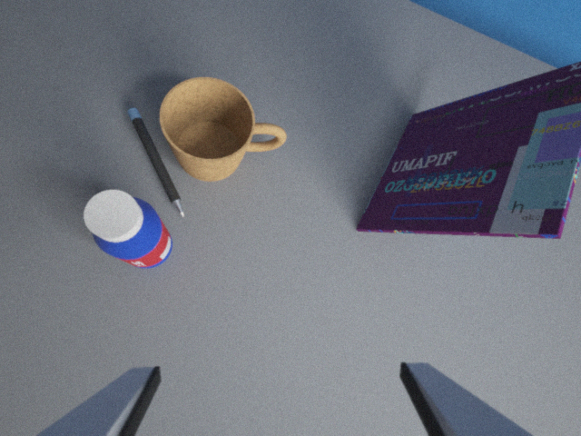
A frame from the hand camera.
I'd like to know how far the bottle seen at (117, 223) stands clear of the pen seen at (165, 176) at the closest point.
0.7 inches

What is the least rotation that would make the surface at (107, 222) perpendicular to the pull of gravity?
0 degrees

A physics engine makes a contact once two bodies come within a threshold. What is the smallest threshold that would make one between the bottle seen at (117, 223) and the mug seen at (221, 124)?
2.0 inches

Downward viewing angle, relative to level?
71 degrees

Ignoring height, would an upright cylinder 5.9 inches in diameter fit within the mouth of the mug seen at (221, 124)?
no

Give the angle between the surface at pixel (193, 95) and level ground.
85 degrees

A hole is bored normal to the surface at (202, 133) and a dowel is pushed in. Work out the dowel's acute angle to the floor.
90 degrees

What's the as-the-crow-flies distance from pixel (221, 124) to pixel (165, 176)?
3.2 inches

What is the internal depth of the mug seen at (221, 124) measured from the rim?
2.5 inches

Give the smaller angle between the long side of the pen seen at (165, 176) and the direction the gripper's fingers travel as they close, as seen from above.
62 degrees

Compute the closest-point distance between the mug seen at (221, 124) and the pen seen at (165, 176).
0.5 inches

